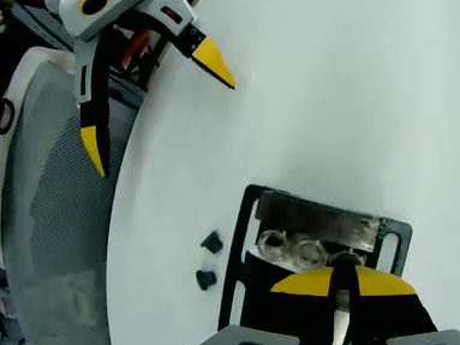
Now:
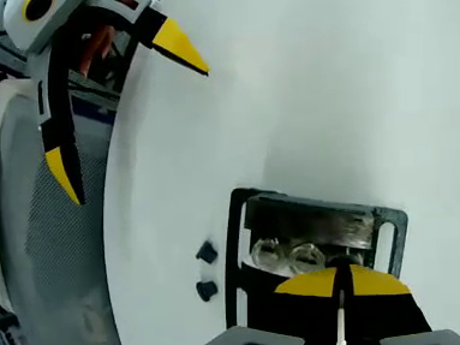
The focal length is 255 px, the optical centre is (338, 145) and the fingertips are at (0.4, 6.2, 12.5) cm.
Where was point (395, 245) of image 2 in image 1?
[398, 257]
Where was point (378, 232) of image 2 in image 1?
[382, 241]
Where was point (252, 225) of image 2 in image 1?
[263, 215]
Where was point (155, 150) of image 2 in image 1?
[172, 143]
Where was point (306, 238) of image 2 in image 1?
[313, 234]
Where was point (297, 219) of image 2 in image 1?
[307, 214]
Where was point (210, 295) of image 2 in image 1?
[208, 284]
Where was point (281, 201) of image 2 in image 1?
[293, 197]
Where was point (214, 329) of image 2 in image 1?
[205, 321]
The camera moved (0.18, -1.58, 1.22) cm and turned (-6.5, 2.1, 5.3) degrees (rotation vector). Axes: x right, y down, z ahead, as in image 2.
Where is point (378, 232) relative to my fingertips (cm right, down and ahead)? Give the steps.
In image 1: (382, 241)
Lens distortion: small
With the camera's turn undone = (382, 241) rotated by (6.5, -2.1, -5.3) degrees = (378, 205)
Parallax in y = 205 - 232 = -27 px
Pixels from centre = 205 - 145 = 60 px
Depth = (focal length × move down - pixels from centre × move ahead) / parallax = (255 × (-1.58) - 60 × 1.22) / (-27) = (-402.9 - 73.2) / (-27) = -476.1 / (-27) = 17.6 cm
Right of the camera ≈ 2.9 cm
Down from the camera ≈ 6.3 cm
Offset = (right, down, depth) - fingertips = (2.9, 6.3, 17.6) - (0.4, 6.2, 12.5) = (2.5, 0.1, 5.1) cm
Would closing now pinch that exact spot? no
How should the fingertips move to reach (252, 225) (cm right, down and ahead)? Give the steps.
In image 1: (263, 215)
Lens distortion: small
With the camera's turn undone = (263, 215) rotated by (6.5, -2.1, -5.3) degrees = (260, 192)
Parallax in y = 192 - 225 = -33 px
Pixels from centre = 192 - 145 = 47 px
Depth = (focal length × move down - pixels from centre × move ahead) / parallax = (255 × (-1.58) - 47 × 1.22) / (-33) = (-402.9 - 57.34) / (-33) = -460.24 / (-33) = 13.9 cm
Right of the camera ≈ -5.1 cm
Down from the camera ≈ 4.7 cm
Offset = (right, down, depth) - fingertips = (-5.1, 4.7, 13.9) - (0.4, 6.2, 12.5) = (-5.5, -1.5, 1.4) cm
Would closing now pinch that exact spot? no
